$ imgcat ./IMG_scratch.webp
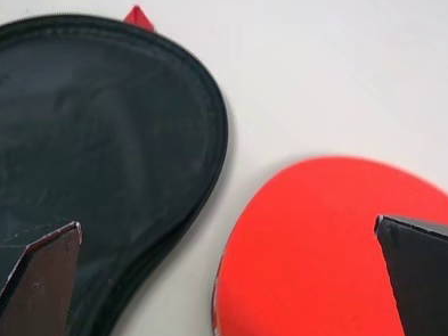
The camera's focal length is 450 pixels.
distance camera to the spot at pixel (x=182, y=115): 10 in
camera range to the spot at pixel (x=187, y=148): 10 in
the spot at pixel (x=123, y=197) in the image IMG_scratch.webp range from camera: 8 in
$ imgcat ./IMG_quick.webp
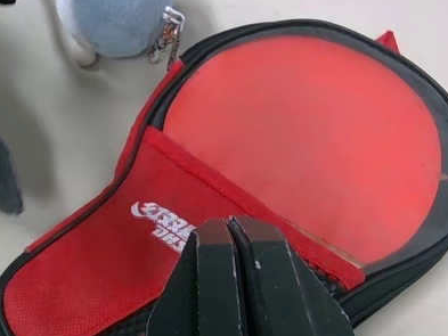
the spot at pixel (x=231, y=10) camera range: 12 in
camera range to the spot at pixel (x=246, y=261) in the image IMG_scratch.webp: 8 in
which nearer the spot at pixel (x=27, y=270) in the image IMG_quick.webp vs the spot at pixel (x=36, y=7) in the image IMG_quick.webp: The spot at pixel (x=27, y=270) in the image IMG_quick.webp
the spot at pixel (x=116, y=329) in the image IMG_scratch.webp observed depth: 7 in
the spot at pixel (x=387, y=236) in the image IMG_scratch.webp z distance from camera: 4 in
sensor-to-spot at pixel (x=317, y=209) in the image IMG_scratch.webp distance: 9 in
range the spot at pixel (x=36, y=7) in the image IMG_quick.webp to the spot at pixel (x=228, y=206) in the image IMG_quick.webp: 8 in
